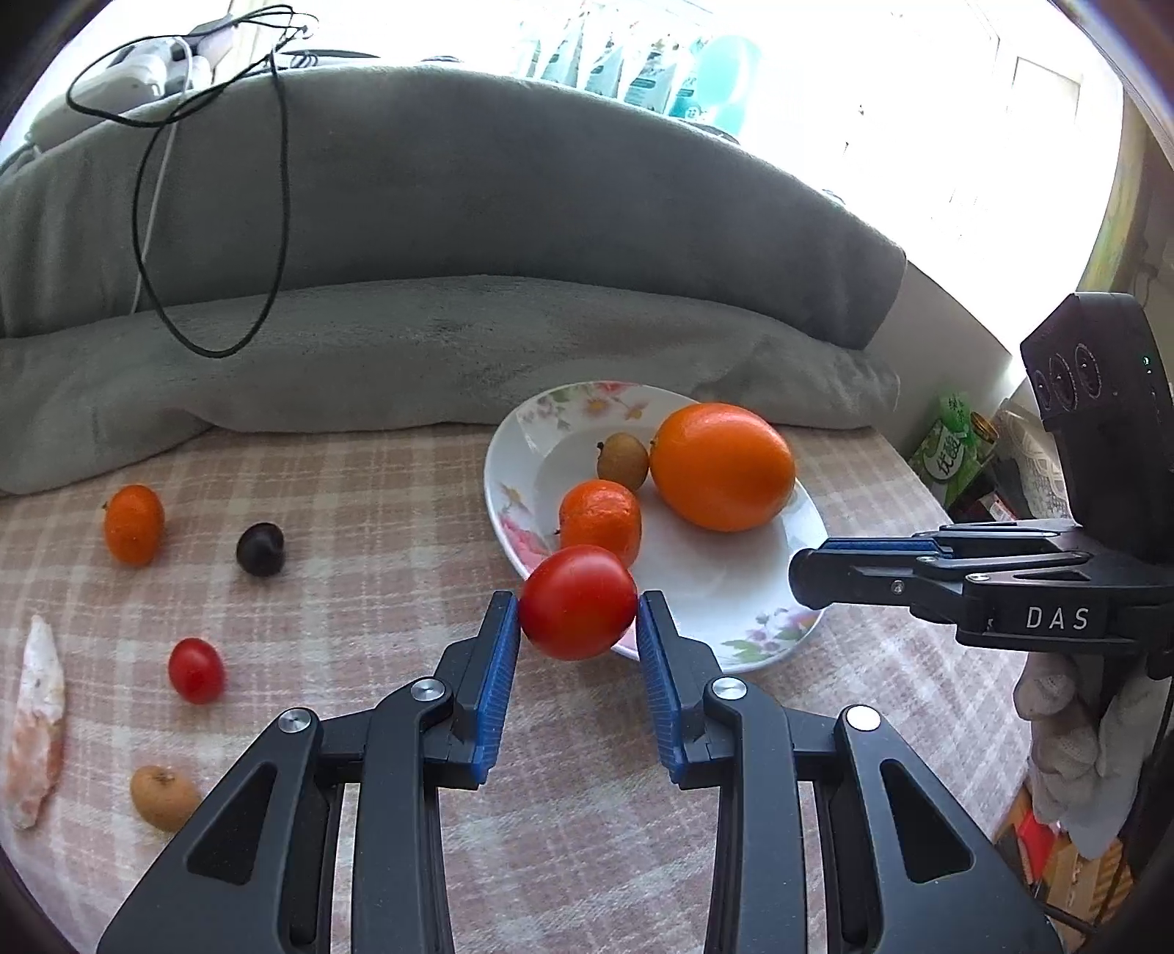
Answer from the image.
Jaw opening for the small red tomato located at 577,607? [cm] No need to be exact. Don't use digits. three centimetres
In three-dimensional space, how far apart are the small red tomato located at 577,607 and the tangerine located at 723,468? [cm] No need to be exact. Don't use digits. twelve centimetres
Range to the grey blanket located at 723,273? [cm] No need to be exact. Don't use digits. twenty-nine centimetres
